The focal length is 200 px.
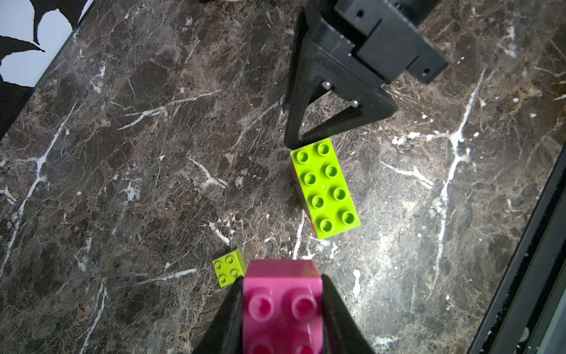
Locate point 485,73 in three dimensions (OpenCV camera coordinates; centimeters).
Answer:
(28.2, -12.5, 26.8)

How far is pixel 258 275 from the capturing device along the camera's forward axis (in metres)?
0.081

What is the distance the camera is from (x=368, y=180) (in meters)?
0.263

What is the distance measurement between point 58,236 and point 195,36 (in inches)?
13.70

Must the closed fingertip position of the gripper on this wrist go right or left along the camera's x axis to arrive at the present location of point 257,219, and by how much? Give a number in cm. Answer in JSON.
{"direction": "left", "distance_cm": 2.8}

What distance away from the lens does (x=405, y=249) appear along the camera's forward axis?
0.248 meters

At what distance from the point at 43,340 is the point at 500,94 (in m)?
0.692

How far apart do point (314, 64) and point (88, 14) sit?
1.497 ft

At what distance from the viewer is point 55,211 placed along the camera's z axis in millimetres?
295

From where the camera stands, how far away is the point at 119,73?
1.039ft

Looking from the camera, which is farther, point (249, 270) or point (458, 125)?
point (458, 125)

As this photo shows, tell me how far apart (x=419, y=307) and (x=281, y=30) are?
397mm

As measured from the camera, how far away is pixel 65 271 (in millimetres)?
282

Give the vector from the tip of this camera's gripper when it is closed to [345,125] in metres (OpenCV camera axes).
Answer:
(0.048, -0.082, 0.046)

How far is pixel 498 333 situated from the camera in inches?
8.97

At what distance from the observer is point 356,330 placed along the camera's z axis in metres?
0.060

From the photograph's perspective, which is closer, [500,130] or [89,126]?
[500,130]

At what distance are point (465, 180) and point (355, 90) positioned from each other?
0.243 metres

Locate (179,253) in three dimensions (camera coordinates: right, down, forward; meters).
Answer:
(-0.134, 0.104, 0.271)

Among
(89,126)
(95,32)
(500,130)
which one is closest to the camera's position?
(500,130)

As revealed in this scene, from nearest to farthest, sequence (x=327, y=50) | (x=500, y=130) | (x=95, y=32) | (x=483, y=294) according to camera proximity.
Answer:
(x=327, y=50)
(x=483, y=294)
(x=500, y=130)
(x=95, y=32)

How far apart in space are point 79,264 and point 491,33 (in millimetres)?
653

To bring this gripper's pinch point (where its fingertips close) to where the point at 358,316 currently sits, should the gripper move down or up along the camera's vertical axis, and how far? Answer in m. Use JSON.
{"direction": "down", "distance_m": 0.115}

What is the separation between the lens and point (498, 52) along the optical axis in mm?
270

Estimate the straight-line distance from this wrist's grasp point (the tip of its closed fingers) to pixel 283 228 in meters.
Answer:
0.170

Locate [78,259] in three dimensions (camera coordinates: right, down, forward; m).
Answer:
(-0.284, 0.118, 0.282)
